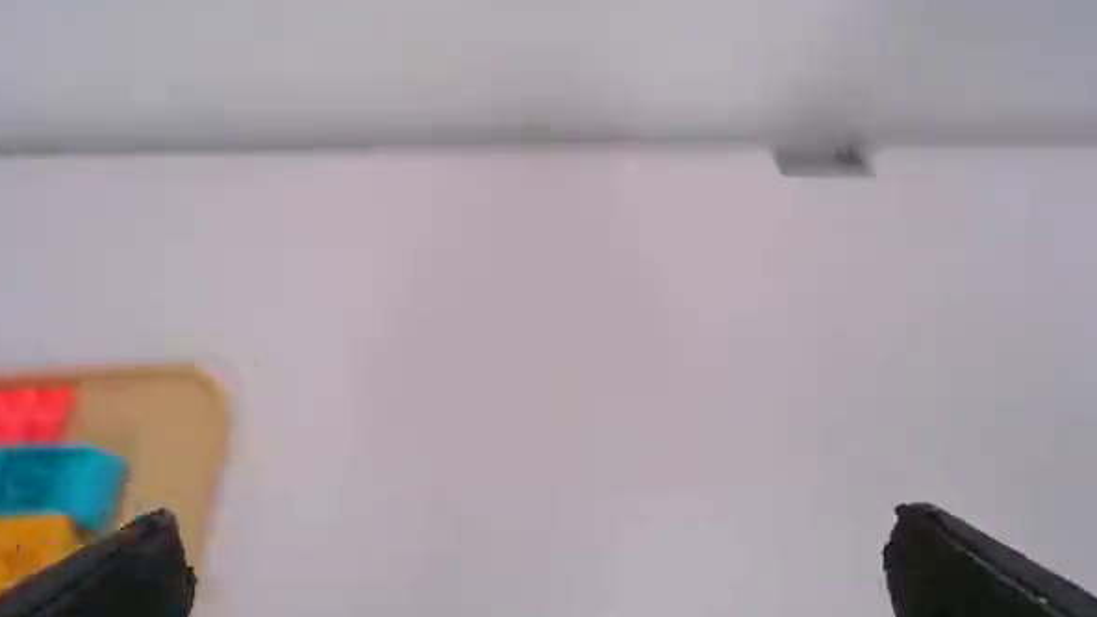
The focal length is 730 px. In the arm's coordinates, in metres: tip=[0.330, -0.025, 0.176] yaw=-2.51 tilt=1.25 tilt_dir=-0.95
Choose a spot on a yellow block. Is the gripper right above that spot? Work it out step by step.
Yellow block: at (12, 547)
Where the gripper would land: below the picture
Gap right in the picture ~ -0.206 m
Gap up in the picture ~ 0.086 m
Picture right, in the arm's axes = (cos(yaw), sin(yaw)) = (cos(-2.51), sin(-2.51)) = (-0.807, -0.590)
Picture up, in the arm's axes = (-sin(yaw), cos(yaw)) = (0.590, -0.807)
Move = gap right * picture right + gap up * picture up = -0.206 * (-0.807, -0.590) + 0.086 * (0.590, -0.807) = (0.217, 0.052) m
New position = tip + move = (0.330, -0.025) + (0.217, 0.052) = (0.547, 0.027) m
Length of the move = sqrt(0.217**2 + 0.052**2) = 0.223 m
Lined up (within 0.02 m)? 0.223 >= 0.02, so no
